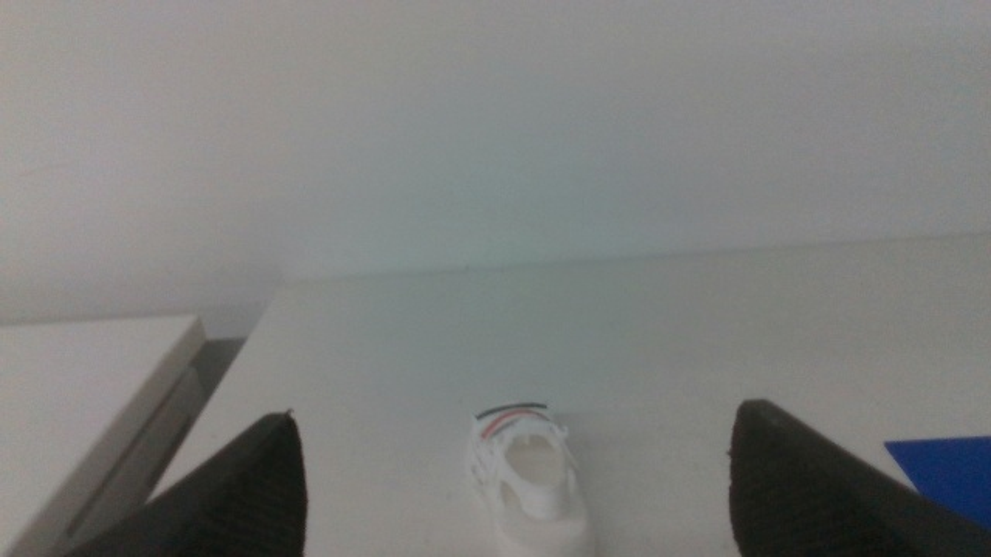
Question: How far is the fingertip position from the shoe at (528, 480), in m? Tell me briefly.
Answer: The straight-line distance between the gripper tips and the shoe at (528, 480) is 0.234 m.

